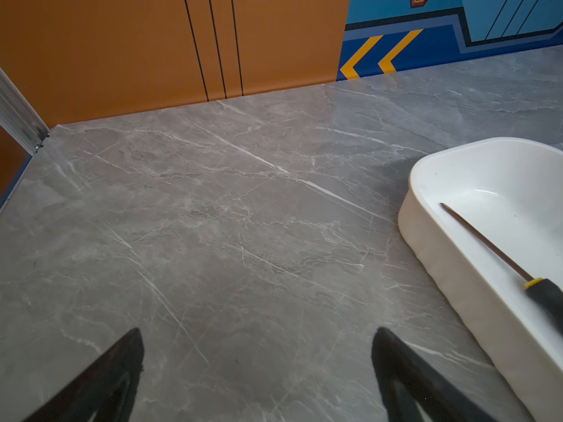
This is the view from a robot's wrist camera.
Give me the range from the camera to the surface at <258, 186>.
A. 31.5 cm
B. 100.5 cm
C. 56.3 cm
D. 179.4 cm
A

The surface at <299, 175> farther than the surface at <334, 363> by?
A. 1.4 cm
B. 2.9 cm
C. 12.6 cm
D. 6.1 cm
C

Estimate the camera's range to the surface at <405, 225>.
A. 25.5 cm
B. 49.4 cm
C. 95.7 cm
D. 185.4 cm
A

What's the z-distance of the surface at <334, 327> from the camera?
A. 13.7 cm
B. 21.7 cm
B

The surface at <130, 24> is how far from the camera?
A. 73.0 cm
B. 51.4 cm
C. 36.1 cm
C

